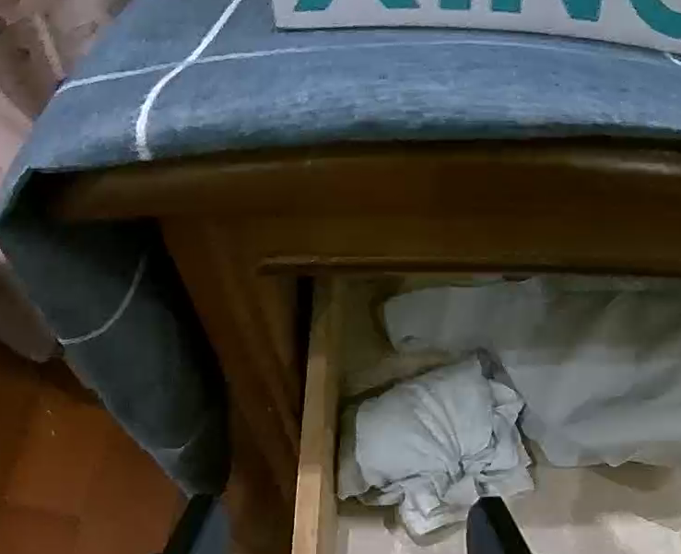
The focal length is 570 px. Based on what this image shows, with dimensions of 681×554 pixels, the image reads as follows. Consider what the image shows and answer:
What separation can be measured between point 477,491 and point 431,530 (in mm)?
29

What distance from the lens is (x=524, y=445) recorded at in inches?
11.34

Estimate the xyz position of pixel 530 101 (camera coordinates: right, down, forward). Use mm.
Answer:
(36, -34, 101)

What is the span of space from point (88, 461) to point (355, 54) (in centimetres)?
59.5

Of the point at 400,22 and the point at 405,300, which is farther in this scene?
the point at 405,300

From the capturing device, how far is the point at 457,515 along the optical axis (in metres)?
0.254

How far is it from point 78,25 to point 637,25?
1.469 feet

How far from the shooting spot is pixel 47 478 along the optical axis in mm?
559

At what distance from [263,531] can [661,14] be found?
0.532 meters

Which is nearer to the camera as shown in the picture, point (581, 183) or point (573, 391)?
point (581, 183)

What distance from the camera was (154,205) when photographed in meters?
0.139

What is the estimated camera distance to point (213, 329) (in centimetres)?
23.0

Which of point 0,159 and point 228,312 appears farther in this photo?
point 0,159

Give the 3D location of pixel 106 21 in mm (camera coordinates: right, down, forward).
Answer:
(-201, -228, 430)

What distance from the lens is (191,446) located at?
297 mm

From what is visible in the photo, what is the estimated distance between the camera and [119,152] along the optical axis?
0.111 m

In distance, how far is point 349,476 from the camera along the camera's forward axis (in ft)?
0.821
